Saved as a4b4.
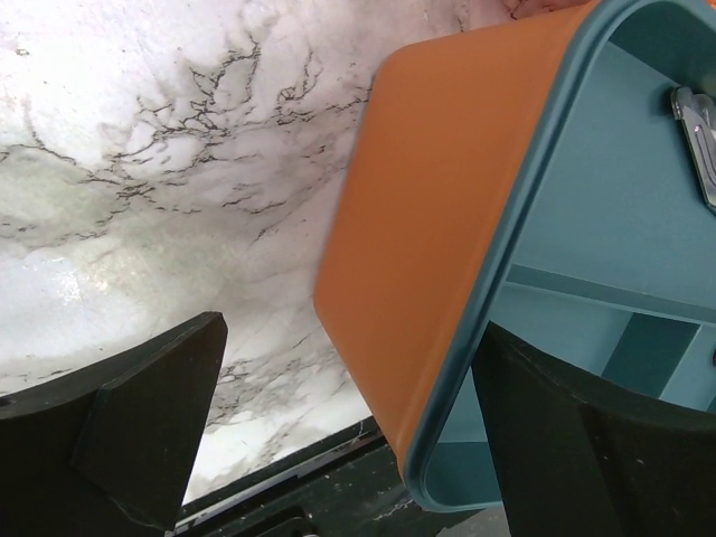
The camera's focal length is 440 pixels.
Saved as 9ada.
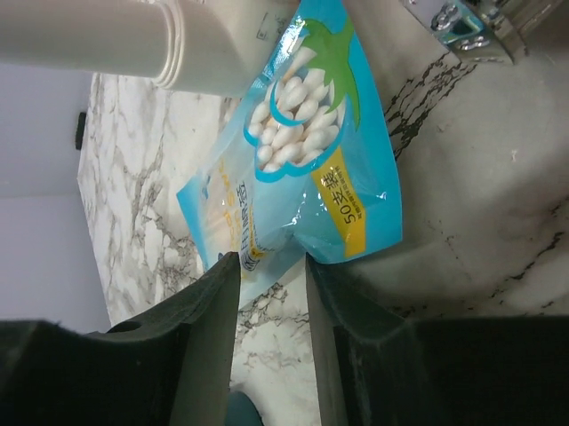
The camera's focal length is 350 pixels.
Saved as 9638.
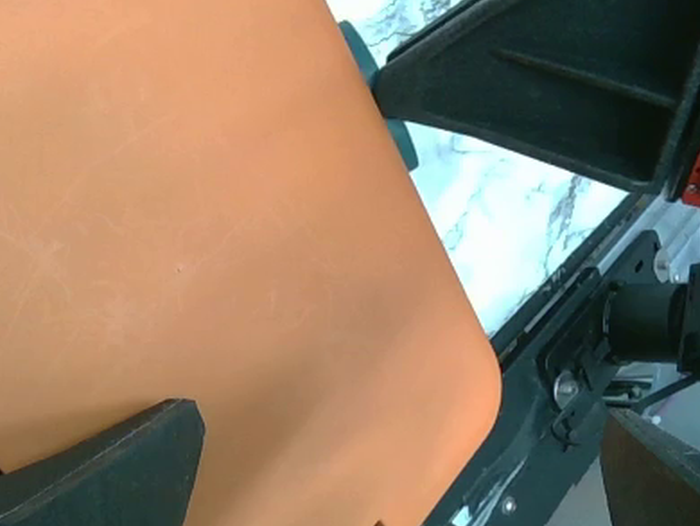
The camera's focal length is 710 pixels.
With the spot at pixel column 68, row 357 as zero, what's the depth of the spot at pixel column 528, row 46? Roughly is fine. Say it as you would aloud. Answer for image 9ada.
Forty-six millimetres.
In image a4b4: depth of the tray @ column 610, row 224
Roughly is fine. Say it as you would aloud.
One hundred fifty-two millimetres.
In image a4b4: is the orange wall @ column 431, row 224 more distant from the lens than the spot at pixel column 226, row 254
Nope.
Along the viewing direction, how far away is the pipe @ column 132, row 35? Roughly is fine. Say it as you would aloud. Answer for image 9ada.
One hundred fifteen millimetres.
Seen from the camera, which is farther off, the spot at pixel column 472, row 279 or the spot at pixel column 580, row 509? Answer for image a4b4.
The spot at pixel column 472, row 279.
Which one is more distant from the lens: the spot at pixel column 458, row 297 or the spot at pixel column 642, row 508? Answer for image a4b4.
The spot at pixel column 458, row 297.
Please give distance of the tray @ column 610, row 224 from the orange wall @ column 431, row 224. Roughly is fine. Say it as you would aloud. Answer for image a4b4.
Sixty-seven millimetres.
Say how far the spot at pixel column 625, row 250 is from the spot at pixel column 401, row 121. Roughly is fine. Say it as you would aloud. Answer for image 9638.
Four hundred twenty-four millimetres.
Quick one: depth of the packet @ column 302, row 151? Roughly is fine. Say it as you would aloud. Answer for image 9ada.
One hundred twenty-four millimetres.
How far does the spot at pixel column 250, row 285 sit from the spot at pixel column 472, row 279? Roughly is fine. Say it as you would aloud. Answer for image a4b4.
One hundred forty millimetres.
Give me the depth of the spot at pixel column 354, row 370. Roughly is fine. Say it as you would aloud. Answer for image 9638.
One hundred eighty-two millimetres.
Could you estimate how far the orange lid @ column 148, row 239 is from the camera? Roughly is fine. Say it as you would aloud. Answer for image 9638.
One hundred forty-eight millimetres.
